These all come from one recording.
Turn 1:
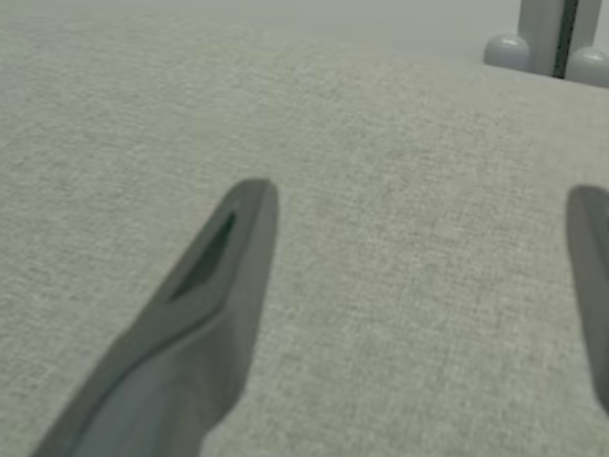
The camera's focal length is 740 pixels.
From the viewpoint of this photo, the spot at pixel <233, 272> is 90mm away.
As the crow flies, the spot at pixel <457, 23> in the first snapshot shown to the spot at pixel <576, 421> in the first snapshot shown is 484mm.
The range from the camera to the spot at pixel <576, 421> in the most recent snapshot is 168mm.
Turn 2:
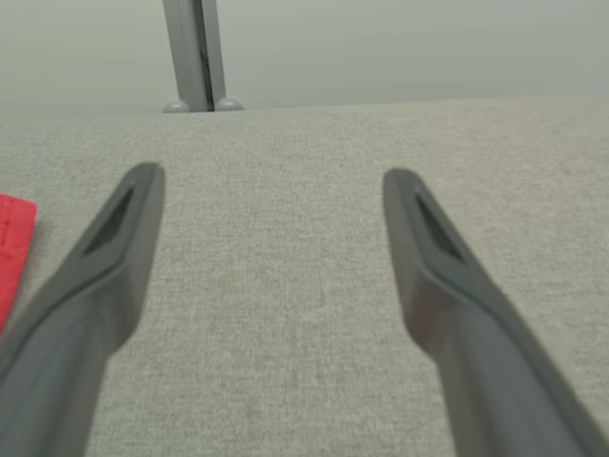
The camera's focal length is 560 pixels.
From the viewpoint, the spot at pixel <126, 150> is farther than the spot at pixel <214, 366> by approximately 146mm.
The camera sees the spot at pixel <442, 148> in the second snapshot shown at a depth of 362mm.
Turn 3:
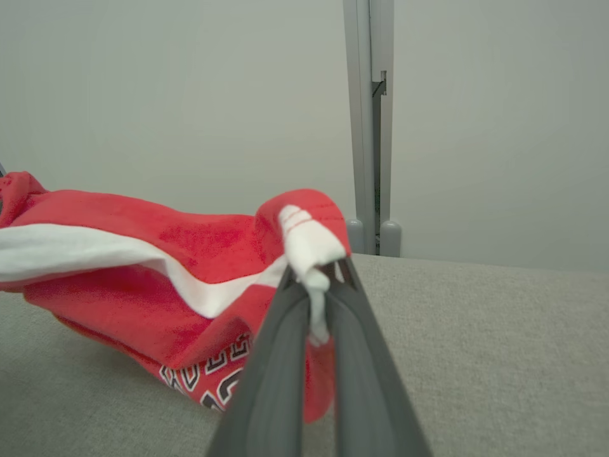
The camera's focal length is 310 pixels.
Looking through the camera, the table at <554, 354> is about 188mm away.
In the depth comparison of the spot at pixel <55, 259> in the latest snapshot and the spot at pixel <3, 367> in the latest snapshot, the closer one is the spot at pixel <55, 259> in the latest snapshot.
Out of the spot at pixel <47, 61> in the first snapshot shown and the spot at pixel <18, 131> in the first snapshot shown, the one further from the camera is the spot at pixel <47, 61> in the first snapshot shown.
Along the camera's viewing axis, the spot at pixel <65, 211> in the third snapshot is 150mm out.
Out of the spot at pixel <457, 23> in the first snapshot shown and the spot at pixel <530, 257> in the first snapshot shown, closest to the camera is the spot at pixel <530, 257> in the first snapshot shown.
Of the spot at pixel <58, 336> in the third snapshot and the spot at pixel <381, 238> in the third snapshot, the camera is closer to the spot at pixel <58, 336> in the third snapshot.
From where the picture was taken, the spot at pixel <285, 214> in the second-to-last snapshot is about 304mm away.
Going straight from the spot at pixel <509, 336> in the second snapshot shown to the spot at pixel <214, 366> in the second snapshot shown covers 170mm.
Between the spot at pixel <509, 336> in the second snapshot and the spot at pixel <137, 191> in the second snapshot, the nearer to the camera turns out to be the spot at pixel <509, 336> in the second snapshot.
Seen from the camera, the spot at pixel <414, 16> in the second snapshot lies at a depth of 647mm.
